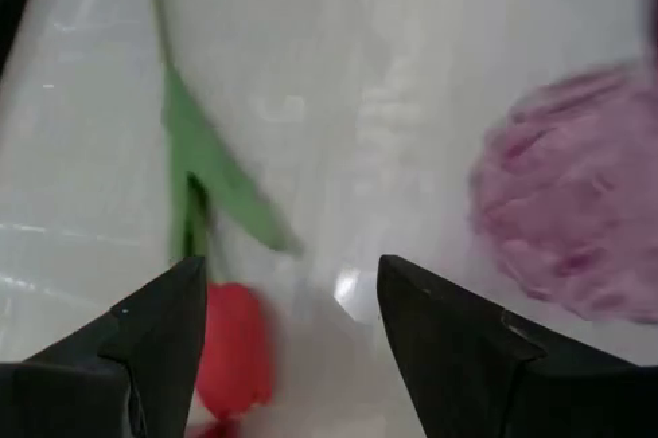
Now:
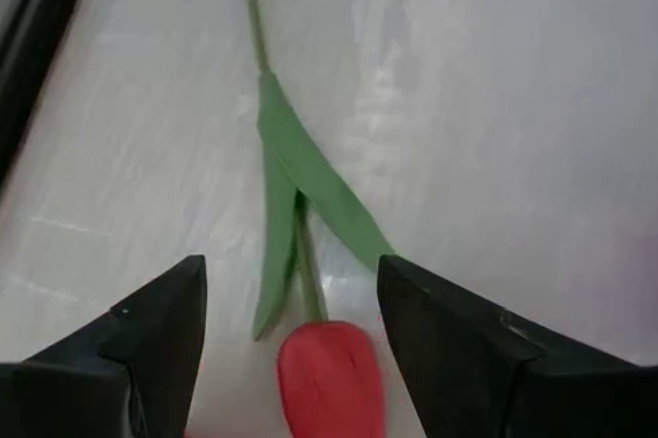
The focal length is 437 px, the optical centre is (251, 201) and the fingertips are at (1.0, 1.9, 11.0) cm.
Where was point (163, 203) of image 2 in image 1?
[91, 194]
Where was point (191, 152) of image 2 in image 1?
[118, 152]
